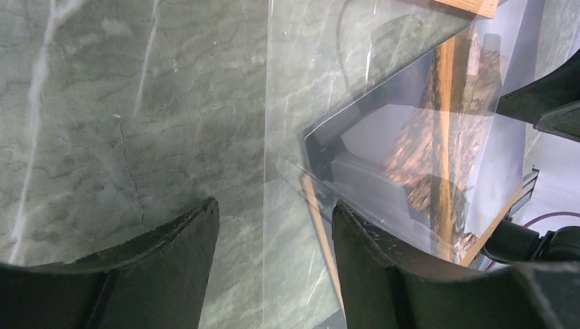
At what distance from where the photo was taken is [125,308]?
6.2 cm

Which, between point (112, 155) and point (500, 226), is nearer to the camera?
point (112, 155)

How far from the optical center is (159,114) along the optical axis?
0.12m

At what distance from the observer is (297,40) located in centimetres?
15.6

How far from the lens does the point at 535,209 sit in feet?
2.33

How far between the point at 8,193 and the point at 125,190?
1.39 inches

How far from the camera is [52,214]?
0.355 ft

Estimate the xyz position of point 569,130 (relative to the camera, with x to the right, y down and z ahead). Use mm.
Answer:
(229, -28, 250)

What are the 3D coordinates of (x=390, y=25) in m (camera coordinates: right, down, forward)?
(0.066, -0.091, 0.201)

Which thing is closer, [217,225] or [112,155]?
[112,155]

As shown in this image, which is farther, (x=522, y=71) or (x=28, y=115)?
(x=522, y=71)

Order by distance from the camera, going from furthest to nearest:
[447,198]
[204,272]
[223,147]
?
[447,198] > [223,147] > [204,272]

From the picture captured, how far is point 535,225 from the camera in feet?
2.28

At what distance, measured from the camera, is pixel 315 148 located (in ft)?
0.61

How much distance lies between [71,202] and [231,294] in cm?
10.2

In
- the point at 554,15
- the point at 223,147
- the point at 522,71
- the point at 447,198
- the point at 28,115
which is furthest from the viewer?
the point at 554,15

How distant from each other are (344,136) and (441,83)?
0.12 meters

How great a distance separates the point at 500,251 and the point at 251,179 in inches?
18.62

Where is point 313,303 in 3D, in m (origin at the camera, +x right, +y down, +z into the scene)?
(0.018, 0.109, 0.236)

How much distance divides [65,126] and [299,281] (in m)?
0.17

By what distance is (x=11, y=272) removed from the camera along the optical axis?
0.129ft

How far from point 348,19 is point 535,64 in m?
0.38

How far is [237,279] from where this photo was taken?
0.18 meters
